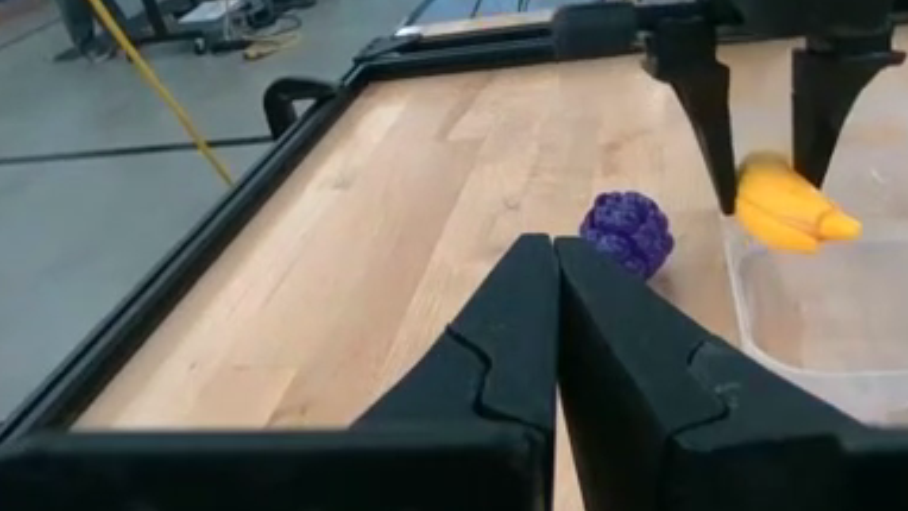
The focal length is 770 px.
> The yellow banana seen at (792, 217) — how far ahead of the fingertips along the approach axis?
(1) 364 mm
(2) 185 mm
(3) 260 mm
(2)
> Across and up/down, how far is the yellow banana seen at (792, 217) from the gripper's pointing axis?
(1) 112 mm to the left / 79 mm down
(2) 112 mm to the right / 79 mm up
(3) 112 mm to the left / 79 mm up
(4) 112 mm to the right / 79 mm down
(4)
